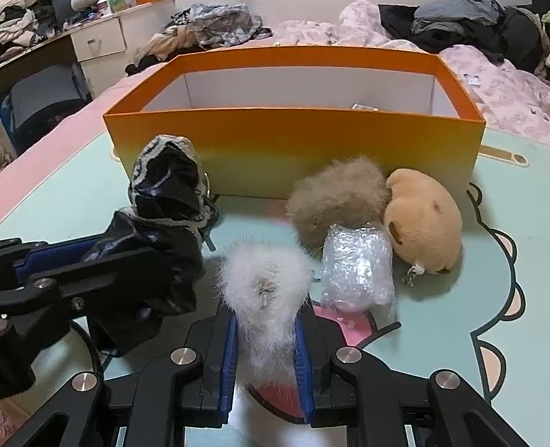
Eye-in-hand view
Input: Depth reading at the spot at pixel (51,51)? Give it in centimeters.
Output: Approx. 139.0 centimetres.
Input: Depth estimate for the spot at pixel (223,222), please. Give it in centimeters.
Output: Approx. 20.3 centimetres.
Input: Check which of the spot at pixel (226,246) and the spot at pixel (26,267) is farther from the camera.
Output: The spot at pixel (226,246).
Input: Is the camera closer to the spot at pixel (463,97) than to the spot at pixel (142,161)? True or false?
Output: False.
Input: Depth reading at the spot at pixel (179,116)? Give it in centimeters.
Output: Approx. 17.7 centimetres.
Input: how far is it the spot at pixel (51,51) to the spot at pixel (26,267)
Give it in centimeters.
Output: Approx. 204.8 centimetres.
